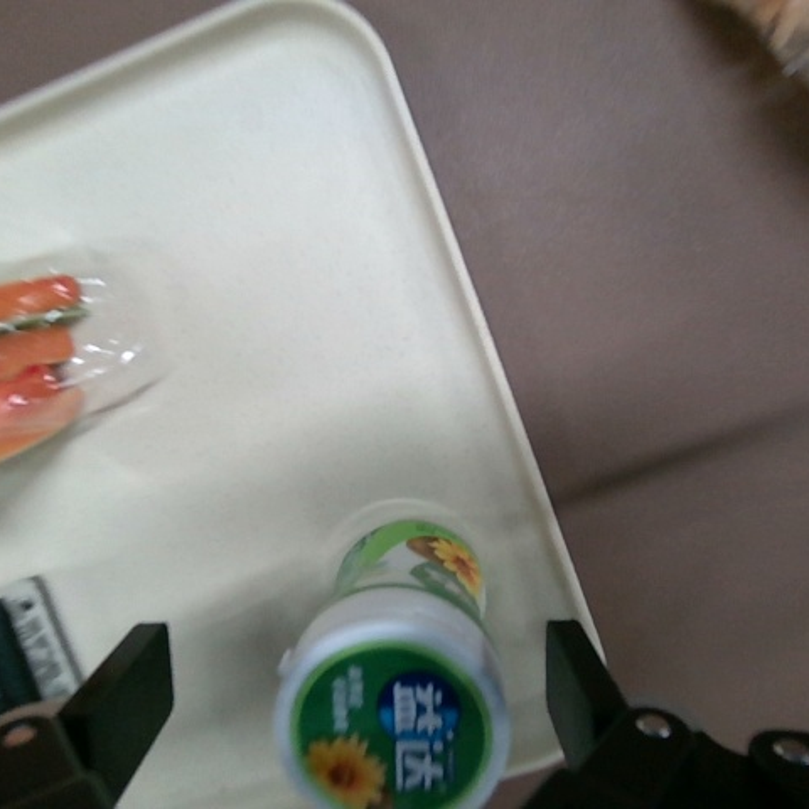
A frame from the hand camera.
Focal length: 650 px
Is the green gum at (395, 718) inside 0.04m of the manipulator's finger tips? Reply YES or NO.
YES
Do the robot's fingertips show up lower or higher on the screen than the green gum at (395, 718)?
higher
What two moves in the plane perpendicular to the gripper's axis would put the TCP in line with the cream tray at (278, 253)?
3.3cm to the left, 9.5cm up
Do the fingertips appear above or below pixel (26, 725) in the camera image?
above
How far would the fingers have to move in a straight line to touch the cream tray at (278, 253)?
~12.5cm
